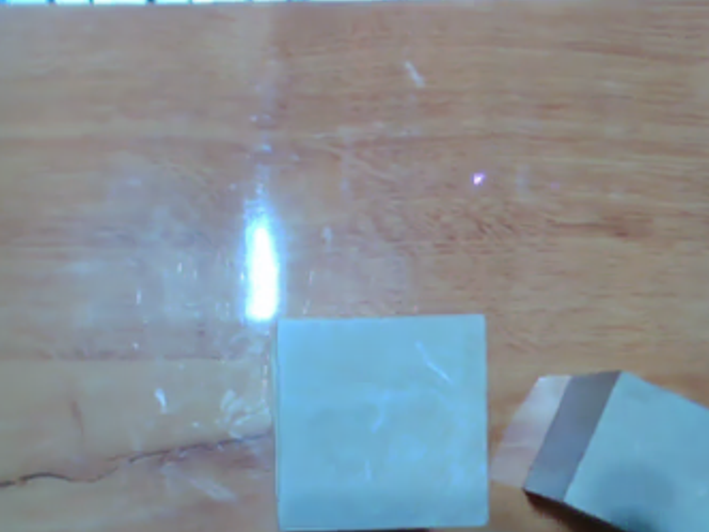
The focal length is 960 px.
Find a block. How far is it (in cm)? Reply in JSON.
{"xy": [383, 417], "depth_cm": 26.4}
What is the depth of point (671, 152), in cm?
44.3
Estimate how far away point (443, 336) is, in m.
0.263
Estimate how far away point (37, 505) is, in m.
0.441
